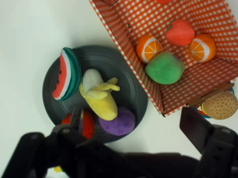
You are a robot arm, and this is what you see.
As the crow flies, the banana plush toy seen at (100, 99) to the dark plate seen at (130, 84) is 11.0 cm.
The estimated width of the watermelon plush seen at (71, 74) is 4.8 cm.
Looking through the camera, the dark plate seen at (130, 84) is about 43.4 cm away.
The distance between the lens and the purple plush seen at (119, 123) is 40.9 cm.
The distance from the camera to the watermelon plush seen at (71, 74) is 37.7 cm.
